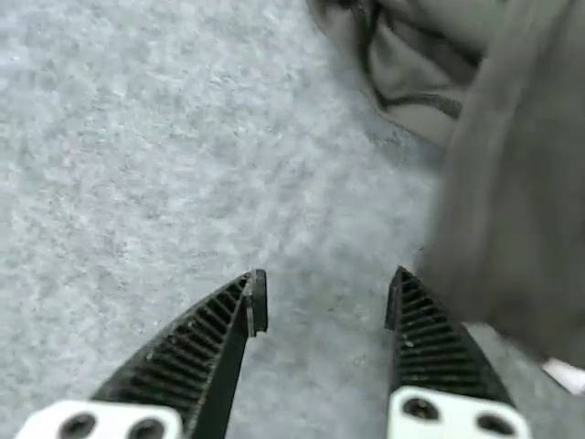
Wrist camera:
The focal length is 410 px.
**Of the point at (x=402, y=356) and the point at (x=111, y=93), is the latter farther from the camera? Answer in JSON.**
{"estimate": true}

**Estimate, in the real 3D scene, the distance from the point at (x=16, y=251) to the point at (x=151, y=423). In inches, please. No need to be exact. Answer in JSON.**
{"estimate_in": 4}

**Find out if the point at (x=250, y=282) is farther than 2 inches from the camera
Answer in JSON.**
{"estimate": true}

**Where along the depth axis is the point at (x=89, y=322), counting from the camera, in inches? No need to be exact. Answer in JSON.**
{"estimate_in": 6}

